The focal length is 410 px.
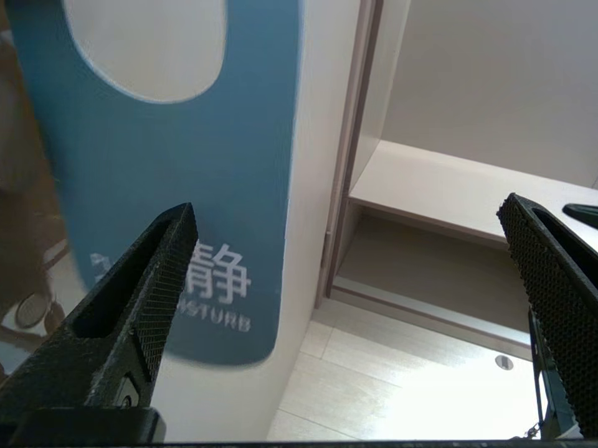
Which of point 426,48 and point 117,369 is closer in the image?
point 117,369

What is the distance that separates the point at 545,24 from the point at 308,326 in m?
1.120

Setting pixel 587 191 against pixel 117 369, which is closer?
pixel 117 369

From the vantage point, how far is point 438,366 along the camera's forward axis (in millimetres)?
1169

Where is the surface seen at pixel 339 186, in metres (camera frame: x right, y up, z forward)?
(0.105, 0.096, 1.054)

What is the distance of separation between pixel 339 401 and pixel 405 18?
114.8cm

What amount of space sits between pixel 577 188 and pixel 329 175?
3.086ft

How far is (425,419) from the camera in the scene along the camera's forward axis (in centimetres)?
103.3

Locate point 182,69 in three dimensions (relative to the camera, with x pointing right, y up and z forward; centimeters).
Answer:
(-8.8, 11.7, 31.2)

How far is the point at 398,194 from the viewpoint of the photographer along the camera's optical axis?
1163 millimetres

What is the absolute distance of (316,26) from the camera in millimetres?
576

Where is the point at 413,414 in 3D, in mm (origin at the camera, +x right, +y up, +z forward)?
(300, -499, 1042)

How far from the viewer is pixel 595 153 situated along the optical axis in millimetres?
1268

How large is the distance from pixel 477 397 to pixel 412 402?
0.649 ft

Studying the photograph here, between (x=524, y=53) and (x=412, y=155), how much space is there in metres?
0.445

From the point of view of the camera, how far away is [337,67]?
777mm

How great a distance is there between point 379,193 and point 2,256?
1048 millimetres

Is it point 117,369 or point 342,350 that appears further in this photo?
point 342,350

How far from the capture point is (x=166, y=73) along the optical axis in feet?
0.972

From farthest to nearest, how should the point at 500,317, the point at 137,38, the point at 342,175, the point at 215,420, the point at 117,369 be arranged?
the point at 500,317 > the point at 342,175 > the point at 215,420 > the point at 137,38 > the point at 117,369

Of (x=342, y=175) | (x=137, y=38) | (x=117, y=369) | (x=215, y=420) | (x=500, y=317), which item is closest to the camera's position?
(x=117, y=369)

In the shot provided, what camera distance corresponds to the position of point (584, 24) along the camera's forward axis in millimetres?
1112

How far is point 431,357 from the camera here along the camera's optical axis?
46.99 inches
